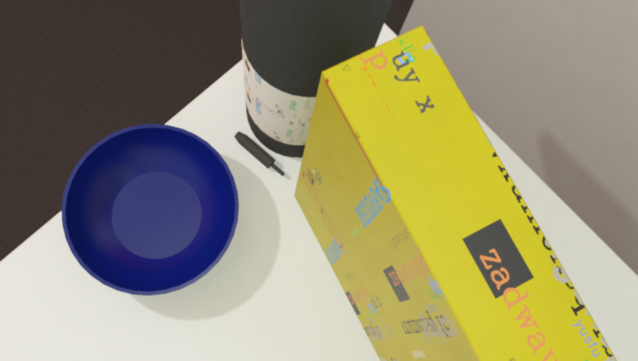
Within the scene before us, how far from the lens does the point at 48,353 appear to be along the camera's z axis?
56.5cm

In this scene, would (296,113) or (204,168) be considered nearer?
(296,113)

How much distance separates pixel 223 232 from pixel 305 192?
0.262 ft

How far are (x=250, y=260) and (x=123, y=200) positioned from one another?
0.116 metres

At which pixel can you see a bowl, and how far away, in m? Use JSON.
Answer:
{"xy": [150, 209], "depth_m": 0.592}

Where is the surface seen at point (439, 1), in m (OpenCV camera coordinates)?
(0.162, -0.241, 0.970)

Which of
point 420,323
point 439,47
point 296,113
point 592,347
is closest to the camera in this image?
point 592,347

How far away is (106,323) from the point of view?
57.4cm

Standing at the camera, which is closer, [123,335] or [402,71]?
[402,71]

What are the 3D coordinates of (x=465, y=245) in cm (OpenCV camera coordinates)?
(6.5, 2.9, 31.8)

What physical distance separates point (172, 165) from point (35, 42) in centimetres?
87.6

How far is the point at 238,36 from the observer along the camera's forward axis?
53.97 inches

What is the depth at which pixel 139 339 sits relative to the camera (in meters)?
0.573

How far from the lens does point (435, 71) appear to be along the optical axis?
33.6cm

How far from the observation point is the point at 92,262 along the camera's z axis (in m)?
0.556

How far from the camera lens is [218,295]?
1.921ft

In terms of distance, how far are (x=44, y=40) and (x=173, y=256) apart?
2.979ft

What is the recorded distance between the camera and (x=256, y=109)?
1.768 feet
